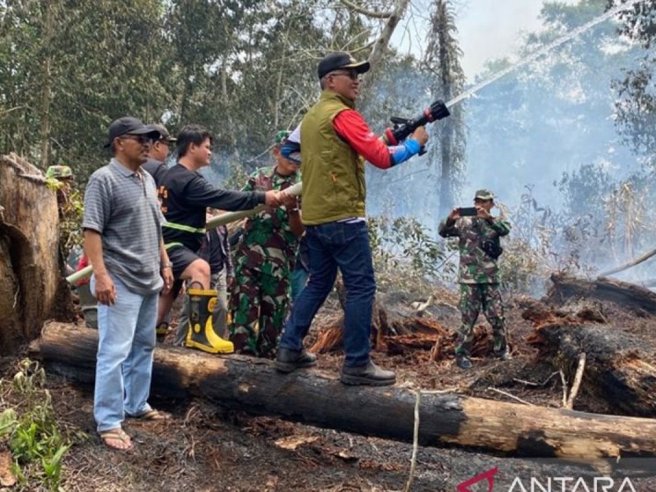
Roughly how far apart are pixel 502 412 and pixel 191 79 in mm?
17769

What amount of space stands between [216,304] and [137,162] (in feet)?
5.67

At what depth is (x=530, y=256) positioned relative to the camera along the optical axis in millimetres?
13827

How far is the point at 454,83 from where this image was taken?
61.9ft

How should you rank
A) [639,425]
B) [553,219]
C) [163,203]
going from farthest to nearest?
[553,219], [163,203], [639,425]

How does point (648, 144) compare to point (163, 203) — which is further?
point (648, 144)

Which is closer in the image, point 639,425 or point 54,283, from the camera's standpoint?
point 639,425

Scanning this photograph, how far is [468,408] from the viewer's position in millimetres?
3560

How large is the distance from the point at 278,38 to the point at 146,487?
18.1m

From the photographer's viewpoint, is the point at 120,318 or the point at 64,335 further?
the point at 64,335

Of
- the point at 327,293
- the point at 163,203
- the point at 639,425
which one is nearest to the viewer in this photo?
the point at 639,425

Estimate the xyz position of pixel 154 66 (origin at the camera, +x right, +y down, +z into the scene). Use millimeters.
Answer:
(-4260, -4406, 15956)

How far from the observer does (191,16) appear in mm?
18991

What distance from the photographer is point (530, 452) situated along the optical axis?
3.39 m

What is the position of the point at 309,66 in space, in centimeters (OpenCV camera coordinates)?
(-56, -552, 1984)

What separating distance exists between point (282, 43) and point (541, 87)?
18.0m

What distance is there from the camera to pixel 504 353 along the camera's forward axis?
23.5 ft

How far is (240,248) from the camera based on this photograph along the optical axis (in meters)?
4.94

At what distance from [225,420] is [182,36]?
1699 centimetres

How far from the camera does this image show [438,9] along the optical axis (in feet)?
55.5

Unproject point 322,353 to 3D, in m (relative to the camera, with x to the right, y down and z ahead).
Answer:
(-0.06, 1.25, 7.48)

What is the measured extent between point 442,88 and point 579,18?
55.8 ft

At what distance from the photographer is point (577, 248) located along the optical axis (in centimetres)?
1630
